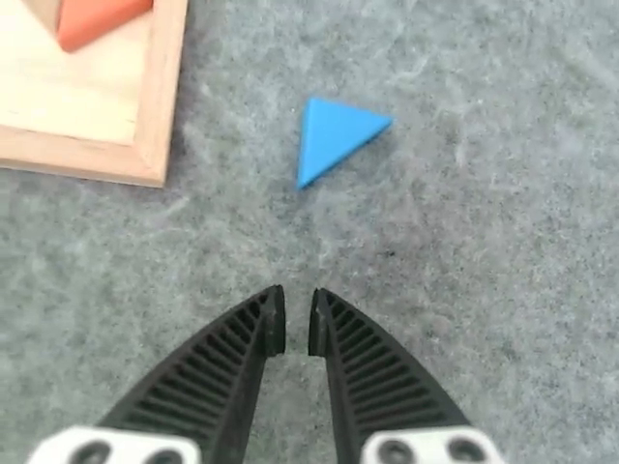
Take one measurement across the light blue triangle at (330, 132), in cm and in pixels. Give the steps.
Real size: about 2.6 cm
Endpoints: (308, 100), (347, 156)
Apparent size = sqrt((347 - 308)^2 + (156 - 100)^2) = 68 px
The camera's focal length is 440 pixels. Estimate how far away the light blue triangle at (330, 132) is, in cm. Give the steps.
Depth = focal length * real size / apparent size = 440 * 2.6 / 68 = 16.8 cm
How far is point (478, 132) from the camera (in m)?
0.196
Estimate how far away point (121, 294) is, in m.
0.143
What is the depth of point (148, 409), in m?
0.086
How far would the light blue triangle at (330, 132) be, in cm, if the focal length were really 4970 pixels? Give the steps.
Depth = focal length * real size / apparent size = 4970 * 2.6 / 68 = 190.0 cm
